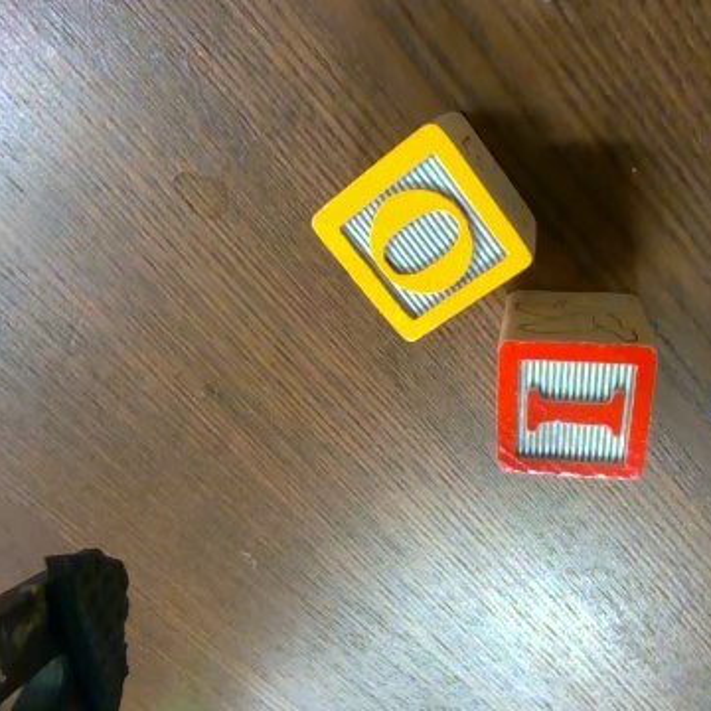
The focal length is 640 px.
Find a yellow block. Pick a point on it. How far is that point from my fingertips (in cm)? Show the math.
Where the fingertips would meet: at (434, 583), depth: about 9.5 cm
Yellow block: at (461, 188), depth: about 11.2 cm
Ahead = object depth - fingertip depth = 11.2 - 9.5 = 1.7 cm
Right of the fingertips: about 0.5 cm
Down from the fingertips: about -6.3 cm
Total distance = sqrt(ahead^2 + right^2 + down^2) = sqrt(1.7^2 + 0.5^2 + (-6.3)^2) = 6.5 cm
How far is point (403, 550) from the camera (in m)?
0.19
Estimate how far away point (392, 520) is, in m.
0.18
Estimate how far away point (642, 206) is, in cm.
13.7
